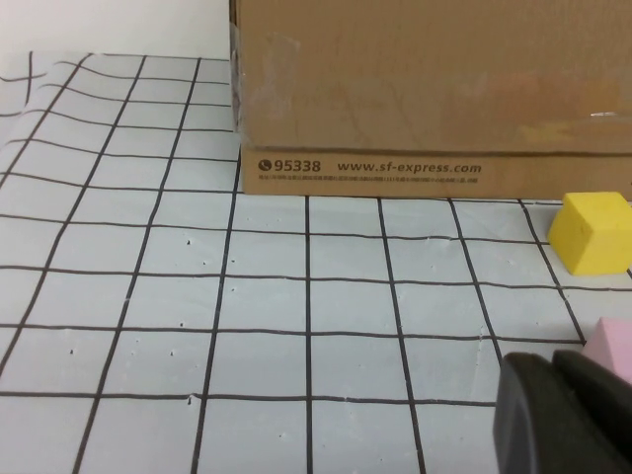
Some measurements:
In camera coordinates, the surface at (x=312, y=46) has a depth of 13 inches.
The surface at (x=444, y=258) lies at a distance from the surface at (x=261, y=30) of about 7 inches.
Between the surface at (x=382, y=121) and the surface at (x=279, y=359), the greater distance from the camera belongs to the surface at (x=382, y=121).
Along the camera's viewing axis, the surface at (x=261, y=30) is 13 inches out.
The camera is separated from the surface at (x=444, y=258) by 15 inches.
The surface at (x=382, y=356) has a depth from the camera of 12 inches.
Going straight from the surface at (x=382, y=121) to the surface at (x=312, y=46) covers 3 inches.
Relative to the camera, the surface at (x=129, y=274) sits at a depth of 14 inches.
